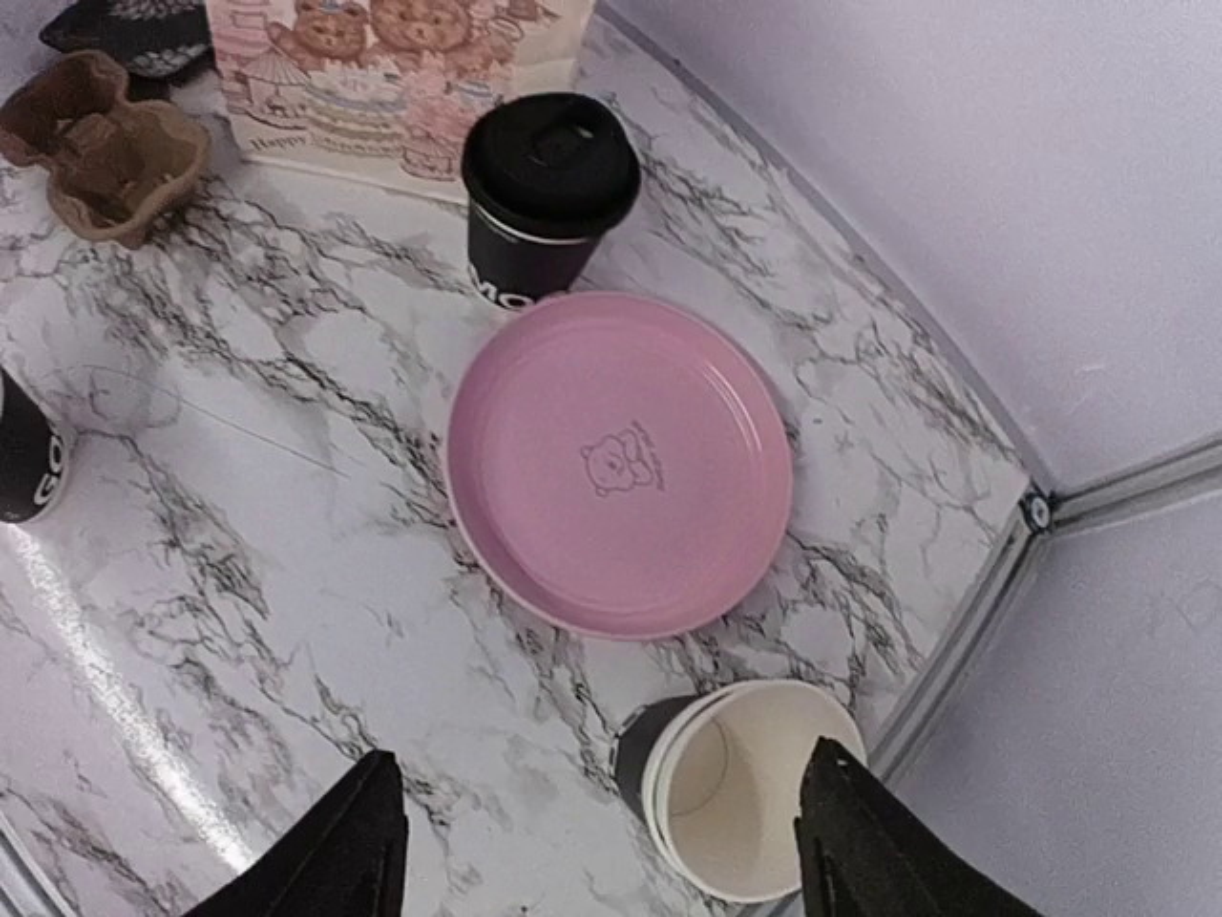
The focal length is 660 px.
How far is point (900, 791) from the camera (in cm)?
37.6
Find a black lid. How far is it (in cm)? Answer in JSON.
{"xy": [548, 161], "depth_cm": 28.8}
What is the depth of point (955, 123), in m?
0.388
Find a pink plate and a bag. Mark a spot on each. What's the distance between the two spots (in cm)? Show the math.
Pink plate: pixel (621, 472), depth ≈ 37.2 cm
Bag: pixel (367, 90), depth ≈ 31.6 cm
Gap across the image ≈ 25.7 cm
Depth gap = 37.2 − 31.6 = 5.6 cm
Total distance = √(gap across the image² + depth gap²) = √(25.7² + 5.6²) = 26.3 cm
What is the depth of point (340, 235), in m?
0.378
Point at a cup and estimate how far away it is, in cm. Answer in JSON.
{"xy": [31, 444], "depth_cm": 24.1}
